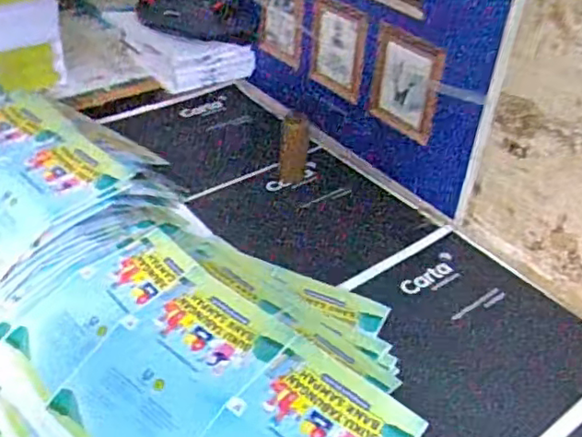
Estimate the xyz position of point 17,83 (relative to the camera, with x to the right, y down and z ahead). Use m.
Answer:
(-0.483, -0.239, 1.073)

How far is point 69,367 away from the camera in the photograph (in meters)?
0.618

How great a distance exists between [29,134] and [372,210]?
50.0 centimetres

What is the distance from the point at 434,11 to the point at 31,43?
685 millimetres

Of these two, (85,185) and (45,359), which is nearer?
(45,359)

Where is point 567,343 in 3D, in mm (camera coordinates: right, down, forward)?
(321, 145, 699)

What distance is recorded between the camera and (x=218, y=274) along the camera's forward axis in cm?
71.4

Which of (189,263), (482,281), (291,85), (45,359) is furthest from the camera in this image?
(291,85)

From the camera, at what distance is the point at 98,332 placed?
24.98 inches

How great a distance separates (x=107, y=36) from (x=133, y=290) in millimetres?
774

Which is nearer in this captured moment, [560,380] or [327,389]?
[327,389]

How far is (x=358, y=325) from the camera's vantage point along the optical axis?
70.4cm

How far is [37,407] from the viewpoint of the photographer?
0.599 meters

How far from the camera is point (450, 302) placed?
0.756 metres

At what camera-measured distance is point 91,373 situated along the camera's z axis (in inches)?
23.87

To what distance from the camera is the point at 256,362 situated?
0.598 m

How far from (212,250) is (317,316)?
0.545 feet

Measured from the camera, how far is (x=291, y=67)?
1.088m

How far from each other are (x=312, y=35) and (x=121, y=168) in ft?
1.367

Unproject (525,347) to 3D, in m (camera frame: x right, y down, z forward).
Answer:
(0.273, 0.149, 0.700)

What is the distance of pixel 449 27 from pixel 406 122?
148 millimetres

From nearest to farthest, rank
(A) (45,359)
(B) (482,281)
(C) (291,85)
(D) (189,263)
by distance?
(A) (45,359) < (D) (189,263) < (B) (482,281) < (C) (291,85)
